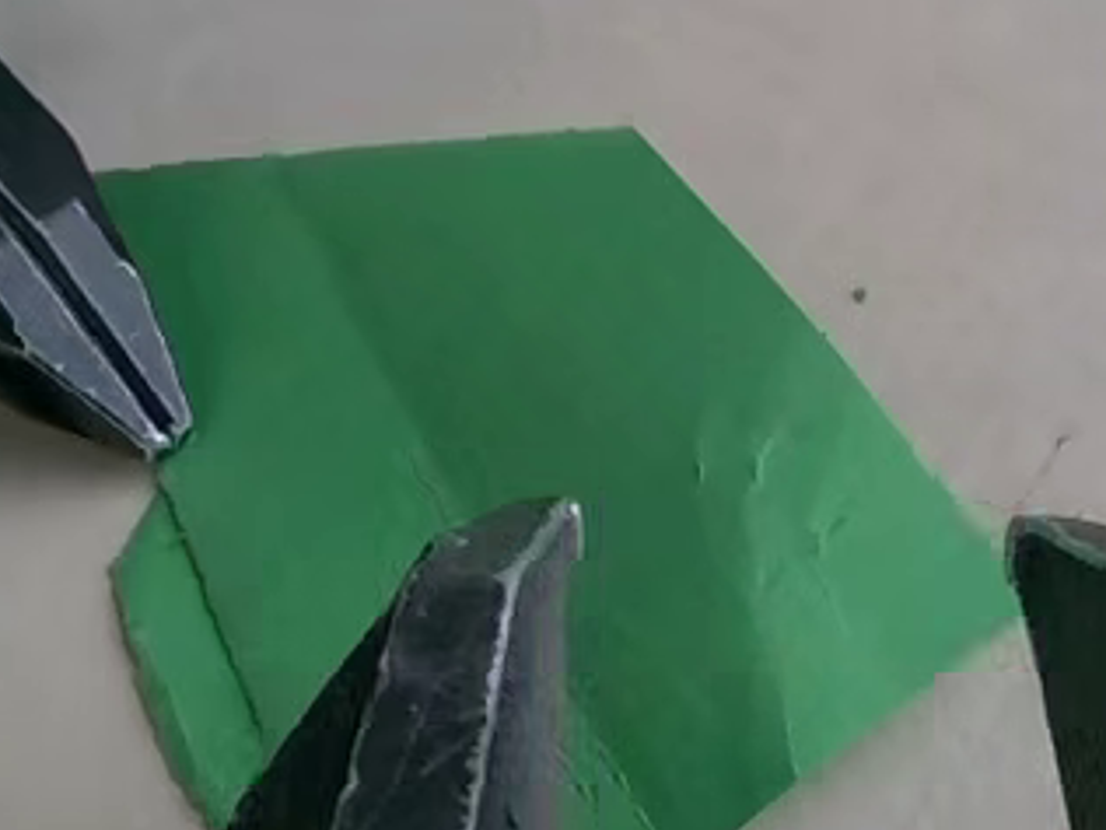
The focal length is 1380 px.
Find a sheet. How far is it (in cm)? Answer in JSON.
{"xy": [799, 555], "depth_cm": 15.8}
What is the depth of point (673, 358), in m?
0.176
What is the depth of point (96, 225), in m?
0.175
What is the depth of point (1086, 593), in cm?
8.9
